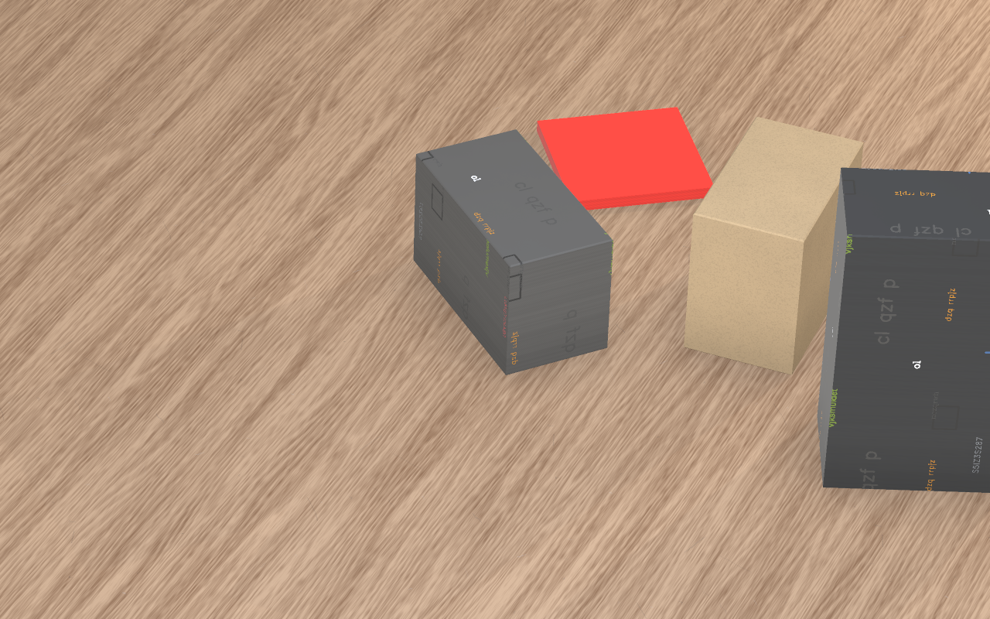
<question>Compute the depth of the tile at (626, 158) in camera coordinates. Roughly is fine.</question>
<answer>2.6 m</answer>
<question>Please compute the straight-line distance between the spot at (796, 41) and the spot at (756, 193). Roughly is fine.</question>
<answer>0.3 m</answer>
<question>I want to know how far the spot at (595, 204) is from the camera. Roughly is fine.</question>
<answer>2.5 m</answer>
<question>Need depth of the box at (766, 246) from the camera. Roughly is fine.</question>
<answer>2.4 m</answer>
